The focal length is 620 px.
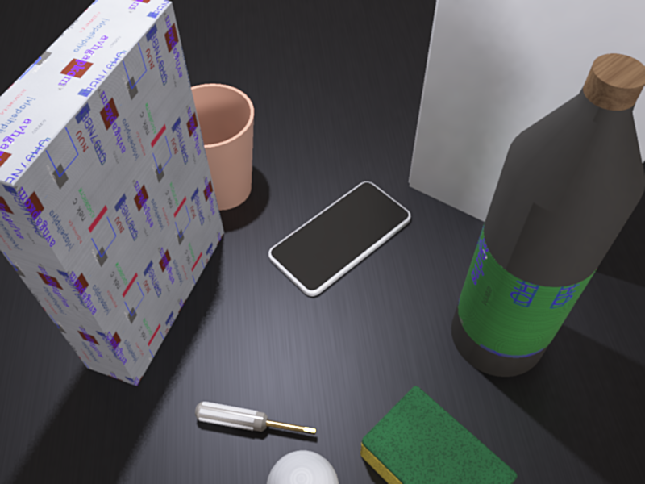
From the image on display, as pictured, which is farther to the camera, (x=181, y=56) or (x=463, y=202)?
(x=463, y=202)

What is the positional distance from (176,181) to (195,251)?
0.324 feet

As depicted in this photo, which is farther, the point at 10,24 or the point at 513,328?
the point at 10,24

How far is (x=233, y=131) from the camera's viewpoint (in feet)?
2.232

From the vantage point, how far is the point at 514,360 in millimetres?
544

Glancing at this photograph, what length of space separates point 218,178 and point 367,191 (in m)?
0.166

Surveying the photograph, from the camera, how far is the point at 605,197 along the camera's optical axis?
0.377m

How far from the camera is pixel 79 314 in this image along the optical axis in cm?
47.1

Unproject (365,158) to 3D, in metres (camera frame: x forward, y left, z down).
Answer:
(0.733, -0.051, -0.098)

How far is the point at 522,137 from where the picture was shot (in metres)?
0.410

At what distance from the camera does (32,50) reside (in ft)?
2.816

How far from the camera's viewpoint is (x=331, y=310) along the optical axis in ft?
2.011

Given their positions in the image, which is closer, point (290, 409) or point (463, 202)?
point (290, 409)

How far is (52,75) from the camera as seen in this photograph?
399mm

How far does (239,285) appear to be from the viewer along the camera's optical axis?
0.631m

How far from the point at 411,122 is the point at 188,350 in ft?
1.274

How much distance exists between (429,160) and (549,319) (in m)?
0.235

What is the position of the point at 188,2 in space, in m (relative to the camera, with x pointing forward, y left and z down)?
(0.923, 0.199, -0.355)

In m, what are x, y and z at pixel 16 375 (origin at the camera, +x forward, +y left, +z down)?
(0.576, 0.283, 0.123)

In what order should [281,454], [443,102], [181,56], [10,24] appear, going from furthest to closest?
[10,24], [443,102], [281,454], [181,56]

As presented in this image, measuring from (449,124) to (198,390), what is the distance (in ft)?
1.135

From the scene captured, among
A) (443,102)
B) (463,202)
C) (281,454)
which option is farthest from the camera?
(463,202)

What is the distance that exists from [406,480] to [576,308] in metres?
0.255
